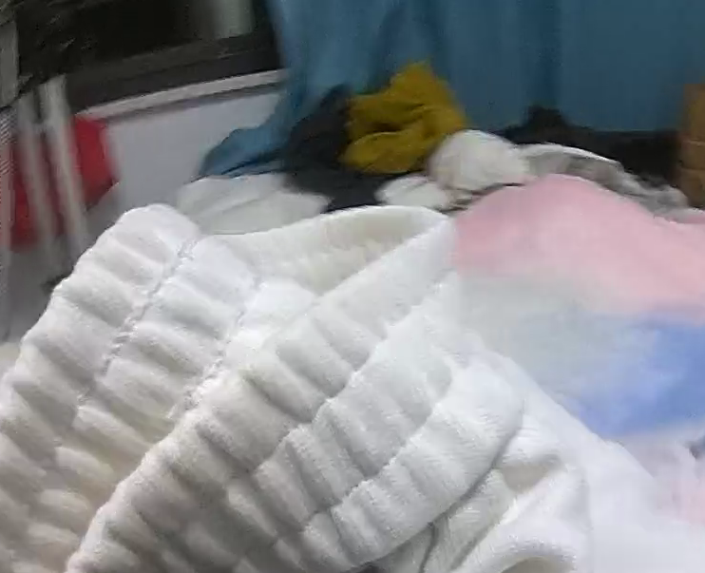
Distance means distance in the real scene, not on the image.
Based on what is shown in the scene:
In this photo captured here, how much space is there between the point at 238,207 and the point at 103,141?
0.499 m

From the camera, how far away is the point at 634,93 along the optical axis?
1776 mm

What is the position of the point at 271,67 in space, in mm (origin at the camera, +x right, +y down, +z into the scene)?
(-207, -546, 1703)

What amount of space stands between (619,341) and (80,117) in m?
1.416

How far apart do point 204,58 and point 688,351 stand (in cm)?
153.0

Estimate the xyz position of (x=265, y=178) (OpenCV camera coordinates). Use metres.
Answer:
(-0.169, -0.212, 1.362)

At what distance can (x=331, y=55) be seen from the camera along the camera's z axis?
1524mm

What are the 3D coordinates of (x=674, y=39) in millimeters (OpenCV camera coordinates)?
(856, -728, 1760)

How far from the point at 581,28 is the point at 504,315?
1.511 m

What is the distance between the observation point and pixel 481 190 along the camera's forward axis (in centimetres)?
118.7

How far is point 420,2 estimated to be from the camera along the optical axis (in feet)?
5.356

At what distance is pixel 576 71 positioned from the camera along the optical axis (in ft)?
5.690

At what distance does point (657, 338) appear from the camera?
40.4cm

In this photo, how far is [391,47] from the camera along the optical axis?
1.613m

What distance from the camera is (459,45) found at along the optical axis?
1.667 metres

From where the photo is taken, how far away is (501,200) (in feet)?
2.206
